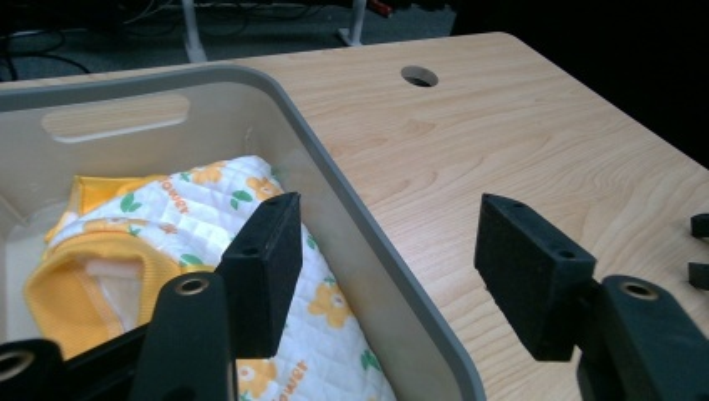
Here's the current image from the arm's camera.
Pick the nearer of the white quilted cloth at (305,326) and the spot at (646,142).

the white quilted cloth at (305,326)

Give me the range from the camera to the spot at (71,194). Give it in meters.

0.245 m

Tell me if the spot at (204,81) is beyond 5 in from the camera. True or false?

true

